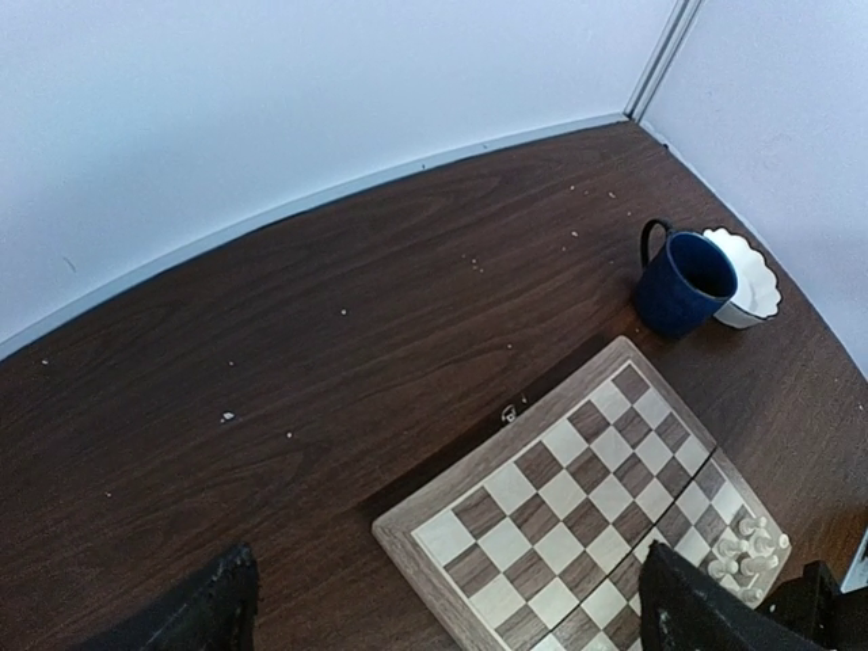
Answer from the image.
Input: Along the approach vector, what's the offset from the TCP to the board @ 522,545? Round it. Tell me briefly.
Output: About 15 centimetres, forward only.
Input: my fingertips and the dark blue mug @ 667,290: how far apart? Round it. Answer in a sentence.
Output: The dark blue mug @ 667,290 is 40 centimetres away.
Input: How far is the board @ 522,545 displaced sideways from the gripper fingers? Round it. Tell me briefly.
Output: Close to 5 centimetres right.
